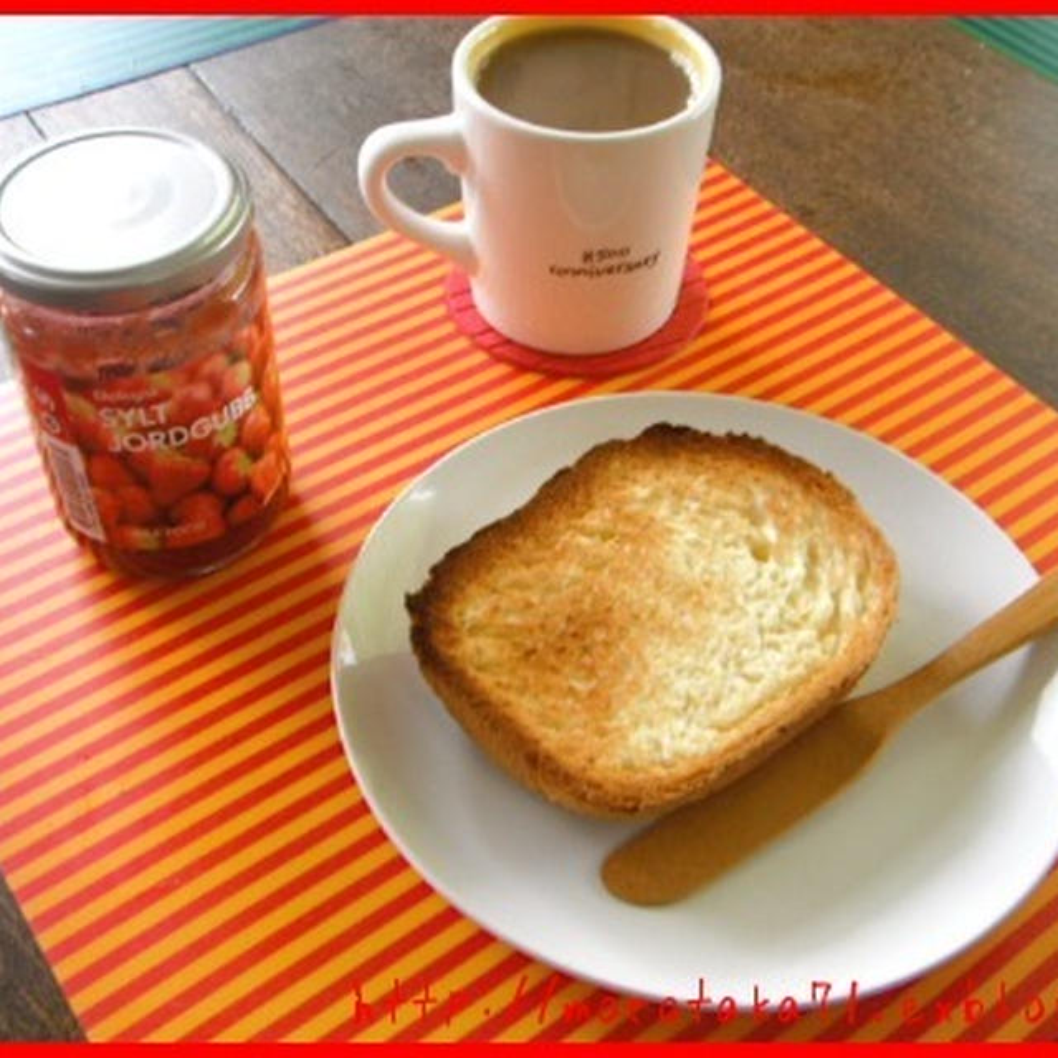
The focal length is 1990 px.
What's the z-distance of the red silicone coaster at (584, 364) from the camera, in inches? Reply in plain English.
The red silicone coaster at (584, 364) lies at roughly 25.6 inches from the camera.

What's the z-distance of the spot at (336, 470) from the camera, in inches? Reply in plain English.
The spot at (336, 470) lies at roughly 24.2 inches from the camera.

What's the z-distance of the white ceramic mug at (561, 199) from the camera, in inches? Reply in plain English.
The white ceramic mug at (561, 199) lies at roughly 24.0 inches from the camera.

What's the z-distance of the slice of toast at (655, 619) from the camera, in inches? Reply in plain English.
The slice of toast at (655, 619) lies at roughly 21.3 inches from the camera.

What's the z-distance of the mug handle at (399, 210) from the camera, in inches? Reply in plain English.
The mug handle at (399, 210) lies at roughly 25.2 inches from the camera.

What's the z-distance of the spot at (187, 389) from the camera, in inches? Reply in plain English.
The spot at (187, 389) lies at roughly 21.1 inches from the camera.

